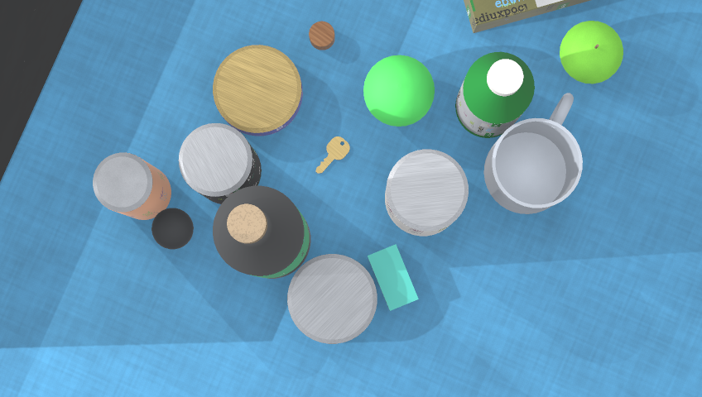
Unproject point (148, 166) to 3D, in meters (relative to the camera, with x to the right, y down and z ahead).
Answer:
(-0.179, -0.028, 1.315)

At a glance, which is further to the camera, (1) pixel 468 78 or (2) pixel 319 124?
(2) pixel 319 124

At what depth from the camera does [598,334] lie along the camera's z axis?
1.427m

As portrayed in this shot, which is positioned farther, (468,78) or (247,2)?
(247,2)

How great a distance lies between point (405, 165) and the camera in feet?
4.362

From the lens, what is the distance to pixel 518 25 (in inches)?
57.01

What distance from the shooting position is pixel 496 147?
134.6 cm

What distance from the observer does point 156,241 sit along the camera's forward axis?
1.410m

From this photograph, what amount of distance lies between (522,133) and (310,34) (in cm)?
22.6

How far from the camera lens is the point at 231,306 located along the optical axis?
4.699 feet

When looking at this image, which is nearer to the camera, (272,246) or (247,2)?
(272,246)

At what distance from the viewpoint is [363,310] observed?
4.579 ft

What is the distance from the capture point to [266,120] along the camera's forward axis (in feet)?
4.623

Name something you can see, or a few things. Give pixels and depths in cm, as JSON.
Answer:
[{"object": "can", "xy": [218, 161], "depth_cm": 131.9}]

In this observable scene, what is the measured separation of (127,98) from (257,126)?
139 millimetres

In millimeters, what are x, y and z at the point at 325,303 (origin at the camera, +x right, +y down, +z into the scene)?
(-24, 99, 1397)

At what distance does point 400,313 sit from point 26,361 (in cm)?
36.4

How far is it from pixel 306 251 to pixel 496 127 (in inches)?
8.39
